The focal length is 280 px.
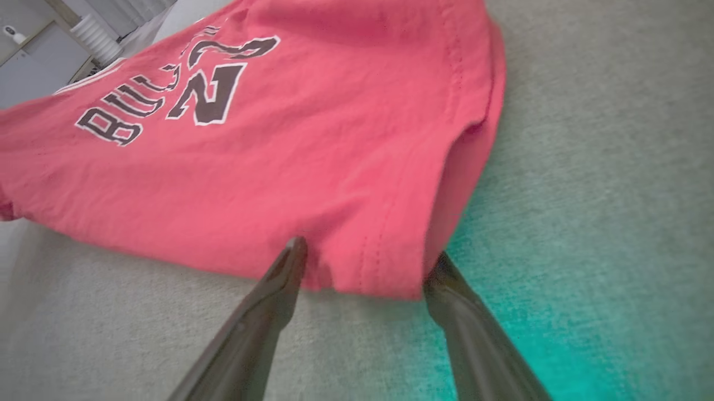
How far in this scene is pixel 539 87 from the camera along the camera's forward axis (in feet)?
0.359

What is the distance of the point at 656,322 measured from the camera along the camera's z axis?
0.069m

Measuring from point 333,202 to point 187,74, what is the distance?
0.182m

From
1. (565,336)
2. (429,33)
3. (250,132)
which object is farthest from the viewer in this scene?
(250,132)

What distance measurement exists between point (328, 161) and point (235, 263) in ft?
0.199

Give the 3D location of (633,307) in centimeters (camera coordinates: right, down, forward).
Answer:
(7.6, 2.3, 7.2)

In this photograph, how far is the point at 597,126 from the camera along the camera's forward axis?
9.5 centimetres

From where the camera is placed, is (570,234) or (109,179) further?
(109,179)

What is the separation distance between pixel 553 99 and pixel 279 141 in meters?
0.121

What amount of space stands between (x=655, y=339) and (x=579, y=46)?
0.114 m

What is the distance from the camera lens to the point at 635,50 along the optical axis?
0.101 metres

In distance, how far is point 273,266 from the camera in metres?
0.094

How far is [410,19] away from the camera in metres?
0.127

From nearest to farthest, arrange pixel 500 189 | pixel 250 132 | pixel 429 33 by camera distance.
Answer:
pixel 500 189 < pixel 429 33 < pixel 250 132

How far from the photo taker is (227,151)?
5.80 inches

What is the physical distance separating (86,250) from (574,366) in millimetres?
263

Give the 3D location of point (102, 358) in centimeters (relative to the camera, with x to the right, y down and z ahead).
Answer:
(-13.2, 7.0, 13.6)

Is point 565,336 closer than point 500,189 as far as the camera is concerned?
Yes

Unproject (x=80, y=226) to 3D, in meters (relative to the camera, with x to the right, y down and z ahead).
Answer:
(-0.166, 0.002, 0.159)

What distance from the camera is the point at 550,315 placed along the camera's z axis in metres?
0.079

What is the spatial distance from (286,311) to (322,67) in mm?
127

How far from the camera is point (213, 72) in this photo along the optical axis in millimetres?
180

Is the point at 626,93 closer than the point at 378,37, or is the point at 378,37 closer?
the point at 626,93
